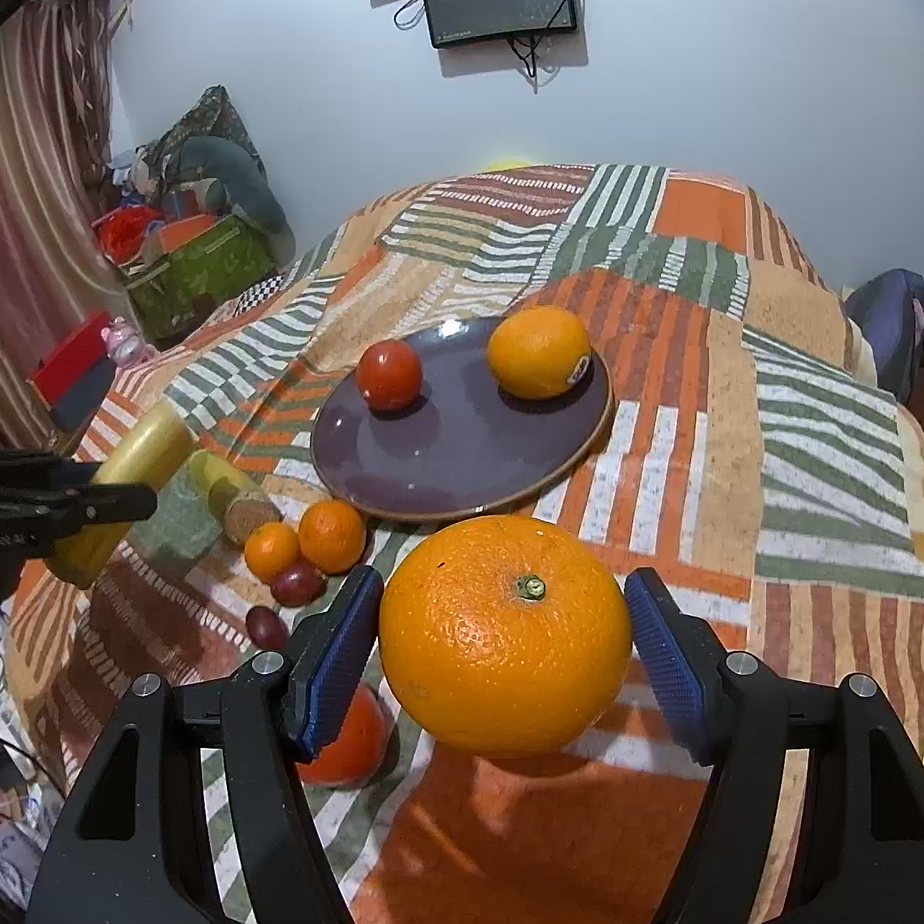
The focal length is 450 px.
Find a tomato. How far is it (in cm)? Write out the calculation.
Position in the image: (388, 373)
Edges: (357, 386), (421, 364)
Size in pixels = √((421 − 357)² + (386 − 364)²) = 68 px
Real size ≈ 4.4 cm
Depth = focal length × real size / size in pixels = 450 × 4.4 / 68 = 29.1 cm
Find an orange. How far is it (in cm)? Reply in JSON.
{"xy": [504, 626], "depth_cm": 8.7}
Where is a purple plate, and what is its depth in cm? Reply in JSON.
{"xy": [471, 448], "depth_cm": 25.6}
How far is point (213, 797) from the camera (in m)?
0.12
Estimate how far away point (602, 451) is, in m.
0.24
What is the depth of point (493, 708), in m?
0.08
